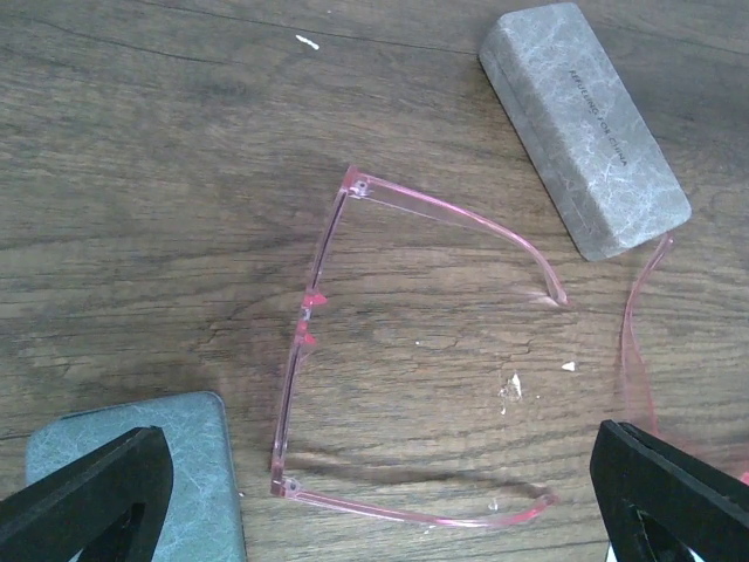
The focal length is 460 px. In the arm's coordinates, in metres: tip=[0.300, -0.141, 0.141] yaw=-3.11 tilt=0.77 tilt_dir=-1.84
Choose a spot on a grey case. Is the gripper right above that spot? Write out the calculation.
Grey case: pixel (602, 166)
Where the gripper would land: (307, 436)
Offset right in the picture ≈ 0.160 m
Offset up in the picture ≈ 0.146 m
Picture right, in the arm's axes = (cos(yaw), sin(yaw)) = (cos(-3.11), sin(-3.11)) = (-1.000, -0.032)
Picture up, in the arm's axes = (-sin(yaw), cos(yaw)) = (0.032, -1.000)
Move = offset right × picture right + offset up × picture up = 0.160 × (-1.000, -0.032) + 0.146 × (0.032, -1.000) = (-0.155, -0.151) m
New position = tip + move = (0.300, -0.141) + (-0.155, -0.151) = (0.145, -0.292) m
Length of the move = √((-0.155)² + (-0.151)²) = 0.216 m
Lined up (within 0.02 m)? 0.216 ≥ 0.02, so no
